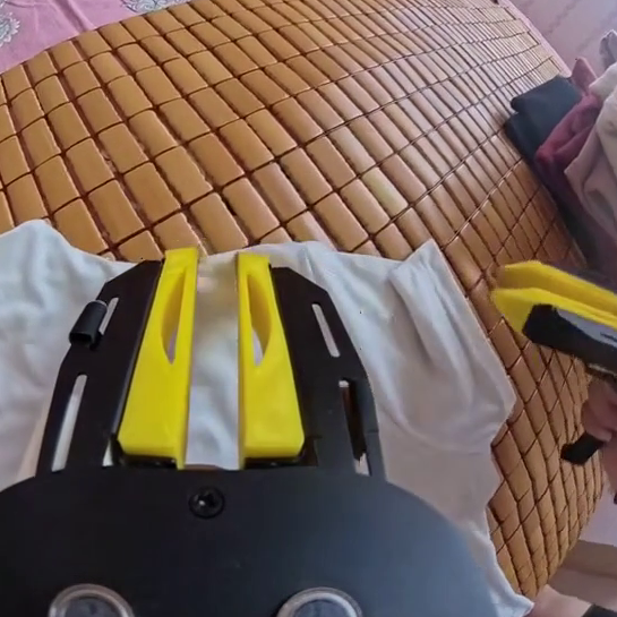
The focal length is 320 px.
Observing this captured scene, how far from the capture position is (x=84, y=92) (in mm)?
145

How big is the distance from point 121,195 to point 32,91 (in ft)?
0.413

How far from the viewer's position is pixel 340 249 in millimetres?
195

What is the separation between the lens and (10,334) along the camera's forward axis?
0.365 ft

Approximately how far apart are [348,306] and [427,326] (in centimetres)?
5.6

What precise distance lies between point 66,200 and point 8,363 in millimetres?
99

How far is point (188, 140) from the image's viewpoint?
169 mm

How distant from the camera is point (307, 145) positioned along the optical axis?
19.9 cm

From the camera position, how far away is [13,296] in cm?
11.3

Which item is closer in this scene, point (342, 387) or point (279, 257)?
point (342, 387)

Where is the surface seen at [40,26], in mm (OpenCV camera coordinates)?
(-218, -242, 130)

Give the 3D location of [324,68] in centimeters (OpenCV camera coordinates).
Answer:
(2.5, -19.3, 21.6)

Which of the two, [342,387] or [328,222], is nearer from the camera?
[342,387]

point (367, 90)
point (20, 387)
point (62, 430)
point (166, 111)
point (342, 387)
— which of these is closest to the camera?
point (62, 430)

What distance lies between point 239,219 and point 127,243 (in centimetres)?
6.6

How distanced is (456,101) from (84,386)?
0.376 metres

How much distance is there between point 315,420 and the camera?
7.3 centimetres

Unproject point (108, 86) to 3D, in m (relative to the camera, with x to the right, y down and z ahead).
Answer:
(-0.131, -0.152, 0.151)

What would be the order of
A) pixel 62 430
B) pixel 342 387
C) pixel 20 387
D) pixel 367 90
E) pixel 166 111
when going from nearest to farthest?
pixel 62 430, pixel 342 387, pixel 20 387, pixel 166 111, pixel 367 90

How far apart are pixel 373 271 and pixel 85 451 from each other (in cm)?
16.5

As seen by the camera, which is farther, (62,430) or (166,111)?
(166,111)

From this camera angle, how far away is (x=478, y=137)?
273mm

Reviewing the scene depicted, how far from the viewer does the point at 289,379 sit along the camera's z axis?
3.12 inches
